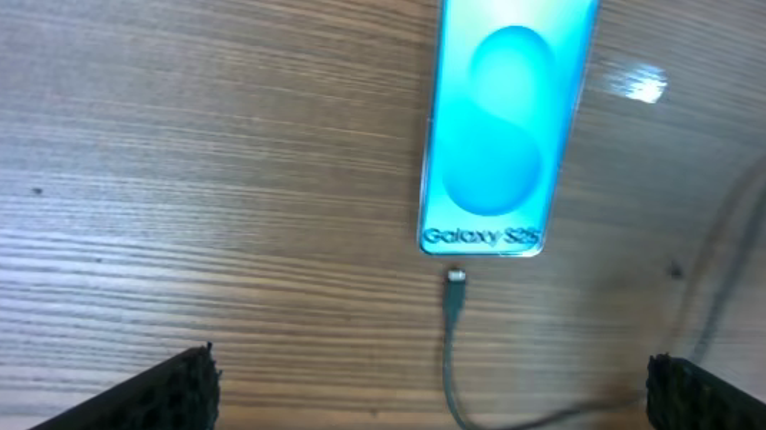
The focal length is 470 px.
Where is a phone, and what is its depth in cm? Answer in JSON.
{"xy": [520, 5], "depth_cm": 19.9}
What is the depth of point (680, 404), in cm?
8.6
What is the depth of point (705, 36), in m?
0.231
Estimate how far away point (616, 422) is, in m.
0.377
